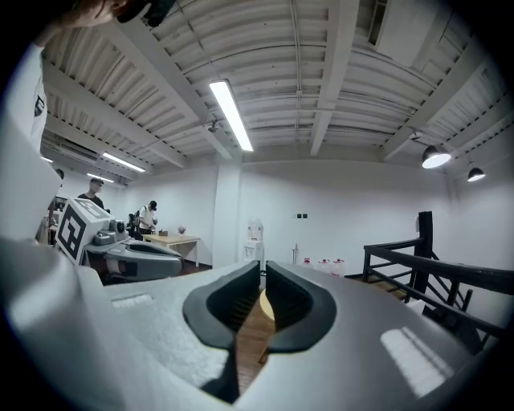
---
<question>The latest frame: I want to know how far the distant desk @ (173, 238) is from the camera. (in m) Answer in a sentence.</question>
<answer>I'd say 2.25 m.</answer>
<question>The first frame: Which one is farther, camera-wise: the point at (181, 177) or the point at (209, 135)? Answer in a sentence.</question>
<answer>The point at (181, 177) is the farther one.</answer>
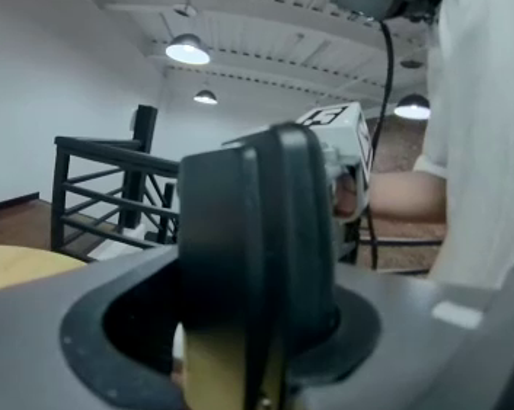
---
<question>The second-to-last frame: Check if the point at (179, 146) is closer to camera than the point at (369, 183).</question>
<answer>No</answer>
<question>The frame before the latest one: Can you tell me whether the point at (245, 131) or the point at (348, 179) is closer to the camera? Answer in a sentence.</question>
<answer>The point at (245, 131) is closer to the camera.</answer>
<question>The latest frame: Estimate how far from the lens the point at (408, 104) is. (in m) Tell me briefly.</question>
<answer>Maybe 2.38 m.</answer>
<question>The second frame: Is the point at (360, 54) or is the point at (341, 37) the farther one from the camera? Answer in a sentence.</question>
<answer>The point at (360, 54) is the farther one.</answer>
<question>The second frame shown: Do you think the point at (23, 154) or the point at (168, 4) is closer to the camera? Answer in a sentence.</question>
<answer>The point at (23, 154) is in front.</answer>
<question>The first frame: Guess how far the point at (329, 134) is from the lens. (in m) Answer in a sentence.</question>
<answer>The depth is 2.09 m.</answer>
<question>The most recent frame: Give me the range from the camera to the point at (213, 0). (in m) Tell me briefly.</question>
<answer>1.84 m from the camera.</answer>
